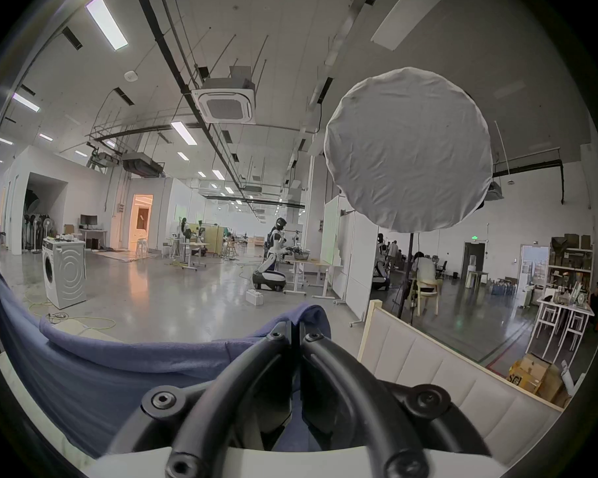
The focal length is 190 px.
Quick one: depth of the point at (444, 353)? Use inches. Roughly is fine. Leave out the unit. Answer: 17
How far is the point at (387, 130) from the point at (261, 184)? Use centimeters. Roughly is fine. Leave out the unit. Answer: 792
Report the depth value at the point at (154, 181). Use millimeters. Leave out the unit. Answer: 5517
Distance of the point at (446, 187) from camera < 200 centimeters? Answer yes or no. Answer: yes
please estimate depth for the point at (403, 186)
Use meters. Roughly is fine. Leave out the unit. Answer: 0.79
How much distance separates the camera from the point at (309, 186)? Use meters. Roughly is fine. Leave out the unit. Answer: 6.06
